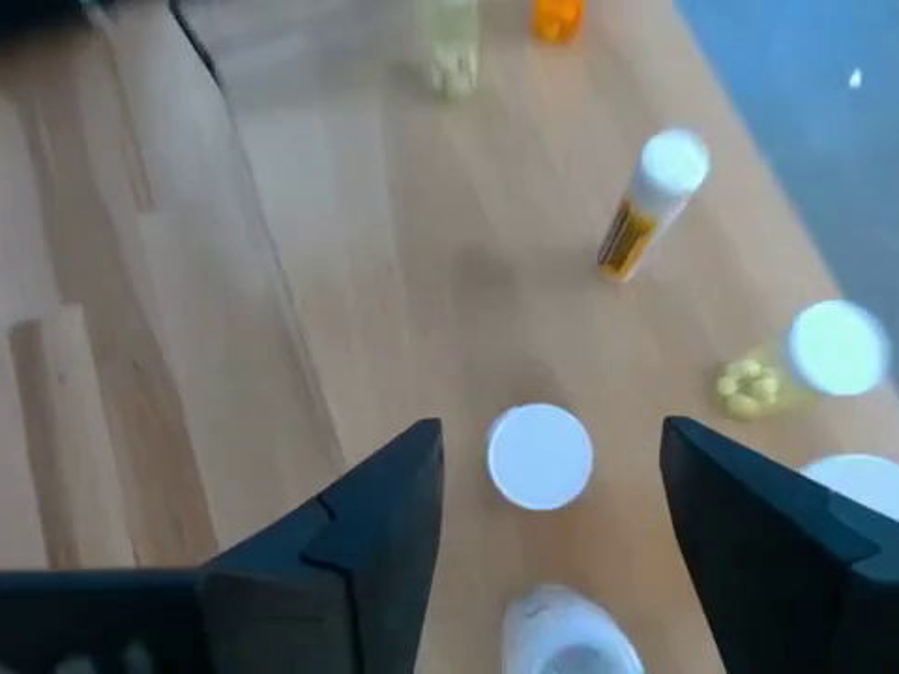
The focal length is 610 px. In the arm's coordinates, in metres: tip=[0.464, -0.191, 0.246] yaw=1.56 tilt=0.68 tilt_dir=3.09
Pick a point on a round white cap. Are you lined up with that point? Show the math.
Round white cap: at (538, 455)
Where the gripper would land if it went straight down: (540, 470)
Error right in the image ≈ 0.000 m
Error up in the image ≈ 0.004 m
Image right, in the arm's axes = (cos(yaw), sin(yaw)) = (cos(1.56), sin(1.56)) = (0.011, 1.000)
Image up, in the arm's axes = (-sin(yaw), cos(yaw)) = (-1.000, 0.011)
Move = error right × image right + error up × image up = 0.000 × (0.011, 1.000) + 0.004 × (-1.000, 0.011) = (-0.004, 0.000) m
Goal = tip + move = (0.464, -0.191) + (-0.004, 0.000) = (0.460, -0.191) m
Length of the move = √((-0.004)² + 0.000²) = 0.004 m
Lined up (within 0.02 m)? 0.004 < 0.02, so yes
